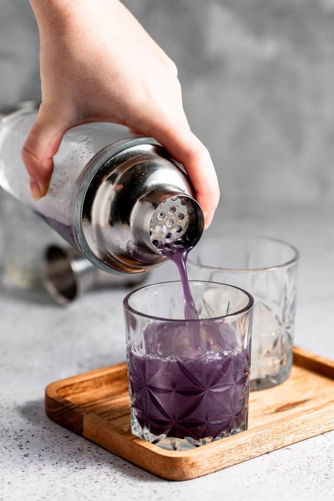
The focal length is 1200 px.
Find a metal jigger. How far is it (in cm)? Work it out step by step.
Pixel: (78, 275)
Edge pixels: (44, 271), (143, 281)
Size in the image = sqrt((143 - 44)^2 + (281 - 271)^2) = 100 px
Real size ≈ 9.0 cm
Distance = focal length * real size / size in the image = 1200 * 9.0 / 100 = 108.0 cm
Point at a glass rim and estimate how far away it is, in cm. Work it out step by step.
Pixel: (184, 320)
Edge pixels: (122, 303), (253, 302)
Size in the image = sqrt((253 - 122)^2 + (303 - 302)^2) = 131 px
Real size ≈ 7.9 cm
Distance = focal length * real size / size in the image = 1200 * 7.9 / 131 = 72.4 cm
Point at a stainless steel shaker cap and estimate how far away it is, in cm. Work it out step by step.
Pixel: (138, 207)
Edge pixels: (113, 271), (158, 144)
Size in the image = sqrt((158 - 113)^2 + (271 - 144)^2) = 135 px
Real size ≈ 8.1 cm
Distance = focal length * real size / size in the image = 1200 * 8.1 / 135 = 72.0 cm
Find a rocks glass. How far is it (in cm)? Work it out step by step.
Pixel: (188, 362)
Edge pixels: (185, 448), (191, 282)
Size in the image = sqrt((191 - 185)^2 + (448 - 282)^2) = 166 px
Real size ≈ 10.0 cm
Distance = focal length * real size / size in the image = 1200 * 10.0 / 166 = 72.3 cm
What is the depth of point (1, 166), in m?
0.912
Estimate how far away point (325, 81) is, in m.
1.485
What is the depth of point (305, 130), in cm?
149.8
